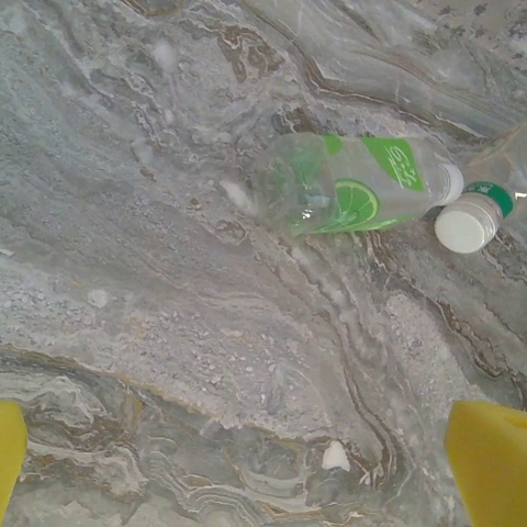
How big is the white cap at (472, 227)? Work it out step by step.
Physical size ≈ 3.7 cm
Opposite edges: (450, 205), (487, 242)
Size in the image = √((487 - 450)² + (242 - 205)²) = 52 px
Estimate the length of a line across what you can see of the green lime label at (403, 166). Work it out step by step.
Physical size ≈ 4.1 cm
Opposite edges: (382, 139), (421, 189)
Size in the image = √((421 - 382)² + (189 - 139)²) = 63 px
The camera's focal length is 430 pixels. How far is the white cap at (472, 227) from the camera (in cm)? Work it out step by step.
Depth = focal length × physical size / size in the image = 430 × 3.7 / 52 = 30.6 cm
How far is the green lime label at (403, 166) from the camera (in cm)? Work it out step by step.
Depth = focal length × physical size / size in the image = 430 × 4.1 / 63 = 28.0 cm
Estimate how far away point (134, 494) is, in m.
0.222
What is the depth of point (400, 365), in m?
0.313
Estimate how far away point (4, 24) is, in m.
0.250
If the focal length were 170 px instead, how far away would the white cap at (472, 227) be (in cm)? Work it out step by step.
Depth = focal length × physical size / size in the image = 170 × 3.7 / 52 = 12.1 cm
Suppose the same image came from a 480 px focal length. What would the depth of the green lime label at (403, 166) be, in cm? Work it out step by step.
Depth = focal length × physical size / size in the image = 480 × 4.1 / 63 = 31.2 cm
